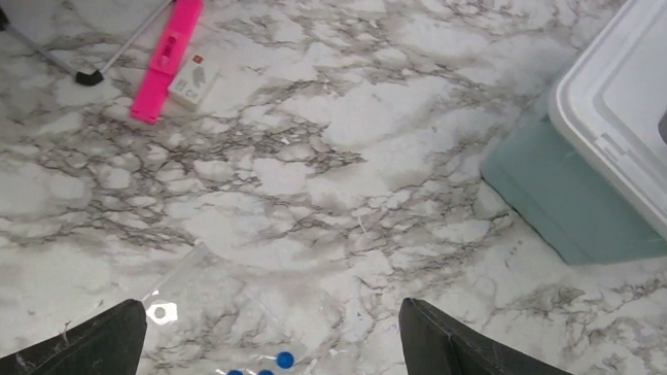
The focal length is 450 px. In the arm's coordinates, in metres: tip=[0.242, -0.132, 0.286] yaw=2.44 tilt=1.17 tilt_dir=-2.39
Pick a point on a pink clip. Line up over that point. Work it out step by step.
Pink clip: pixel (175, 36)
Going straight down, the gripper lands at: (207, 356)
Error right in the image ~ -0.050 m
Error up in the image ~ 0.315 m
Image right, in the arm's axes = (cos(yaw), sin(yaw)) = (cos(2.44), sin(2.44)) = (-0.764, 0.645)
Image up, in the arm's axes = (-sin(yaw), cos(yaw)) = (-0.645, -0.764)
Move = error right * image right + error up * image up = -0.050 * (-0.764, 0.645) + 0.315 * (-0.645, -0.764) = (-0.165, -0.273) m
New position = tip + move = (0.242, -0.132) + (-0.165, -0.273) = (0.077, -0.405) m
Length of the move = sqrt((-0.165)**2 + (-0.273)**2) = 0.319 m
Lined up before the move (within 0.02 m)? 0.319 >= 0.02, so no
